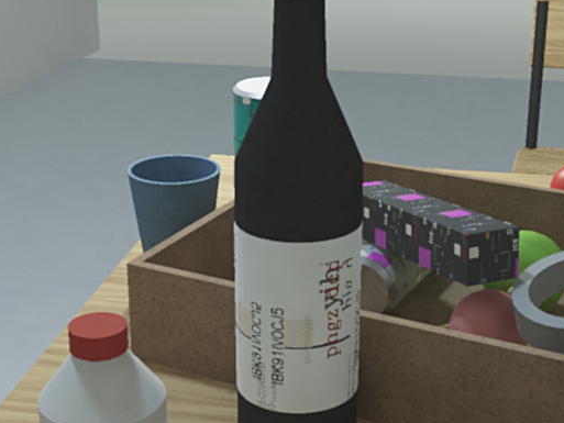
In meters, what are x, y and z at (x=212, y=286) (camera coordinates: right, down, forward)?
(-0.047, 0.051, 0.767)

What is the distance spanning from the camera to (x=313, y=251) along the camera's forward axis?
636 millimetres

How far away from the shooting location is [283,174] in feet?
2.042

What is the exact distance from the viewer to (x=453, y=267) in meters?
0.771

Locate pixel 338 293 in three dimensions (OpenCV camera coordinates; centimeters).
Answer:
(3.3, 4.8, 65.3)

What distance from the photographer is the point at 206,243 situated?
2.878 ft

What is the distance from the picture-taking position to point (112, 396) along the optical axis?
0.561 metres

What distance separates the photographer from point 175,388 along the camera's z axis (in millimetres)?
781

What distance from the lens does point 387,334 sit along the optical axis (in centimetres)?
71.2

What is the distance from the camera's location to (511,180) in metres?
1.196

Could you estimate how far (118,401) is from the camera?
1.840 ft

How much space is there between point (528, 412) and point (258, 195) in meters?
0.216

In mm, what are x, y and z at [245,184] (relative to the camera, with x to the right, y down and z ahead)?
(-21, -16, 637)
